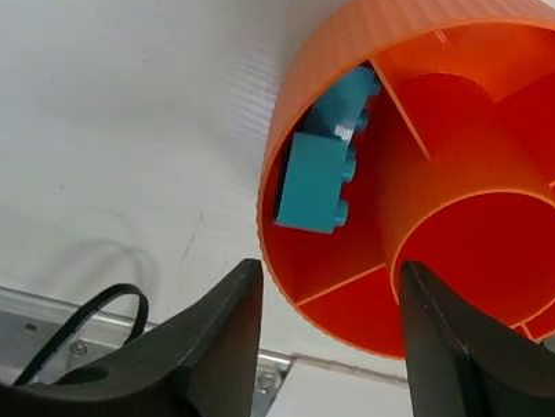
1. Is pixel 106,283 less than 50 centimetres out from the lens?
Yes.
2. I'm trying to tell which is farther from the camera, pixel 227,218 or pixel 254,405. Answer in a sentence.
Between pixel 227,218 and pixel 254,405, the more distant from the lens is pixel 227,218.
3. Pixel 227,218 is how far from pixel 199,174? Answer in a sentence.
The Euclidean distance from pixel 199,174 to pixel 227,218 measures 3.1 centimetres.
